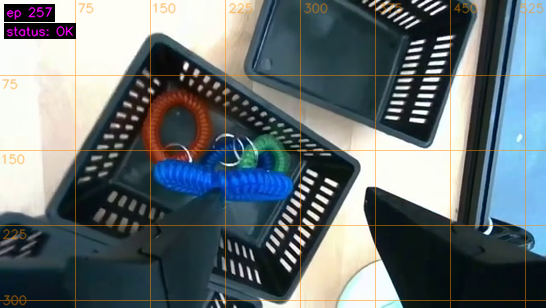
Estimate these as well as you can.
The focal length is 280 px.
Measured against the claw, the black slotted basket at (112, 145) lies left.
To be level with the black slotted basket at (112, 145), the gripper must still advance 6cm.
